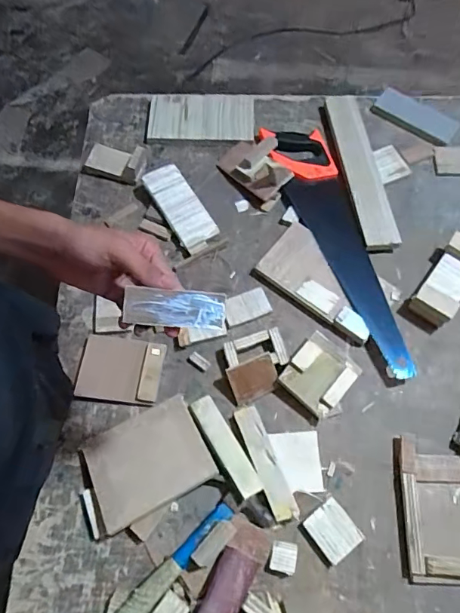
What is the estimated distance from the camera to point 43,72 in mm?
2331

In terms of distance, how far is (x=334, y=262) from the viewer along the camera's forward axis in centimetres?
80.2

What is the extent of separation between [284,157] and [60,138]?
1.59 metres

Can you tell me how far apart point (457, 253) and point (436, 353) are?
0.17 metres

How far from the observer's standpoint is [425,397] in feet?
2.35

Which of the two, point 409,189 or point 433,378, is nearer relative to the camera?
point 433,378

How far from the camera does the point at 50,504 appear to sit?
2.111 ft

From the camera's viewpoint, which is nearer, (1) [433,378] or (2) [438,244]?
(1) [433,378]

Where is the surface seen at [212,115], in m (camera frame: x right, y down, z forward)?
(-0.036, -0.394, 0.930)

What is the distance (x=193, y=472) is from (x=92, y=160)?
624mm

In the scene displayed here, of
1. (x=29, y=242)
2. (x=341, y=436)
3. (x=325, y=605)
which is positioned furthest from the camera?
(x=341, y=436)

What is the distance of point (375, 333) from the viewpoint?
0.74 meters

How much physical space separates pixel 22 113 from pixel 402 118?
1947 millimetres

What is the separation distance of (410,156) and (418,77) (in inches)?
73.46

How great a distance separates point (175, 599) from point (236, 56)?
2420 mm

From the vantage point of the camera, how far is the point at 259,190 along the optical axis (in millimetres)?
843

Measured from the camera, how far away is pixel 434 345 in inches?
29.47

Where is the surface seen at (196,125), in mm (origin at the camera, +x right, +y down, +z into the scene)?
(-70, -381, 951)

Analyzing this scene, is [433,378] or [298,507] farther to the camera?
[433,378]

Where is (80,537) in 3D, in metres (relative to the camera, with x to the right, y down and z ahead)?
(-0.205, 0.318, 0.630)

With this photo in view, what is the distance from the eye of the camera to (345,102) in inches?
38.38

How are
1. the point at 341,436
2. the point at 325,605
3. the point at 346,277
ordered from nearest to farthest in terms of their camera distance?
the point at 325,605
the point at 341,436
the point at 346,277

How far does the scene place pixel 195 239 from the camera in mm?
806
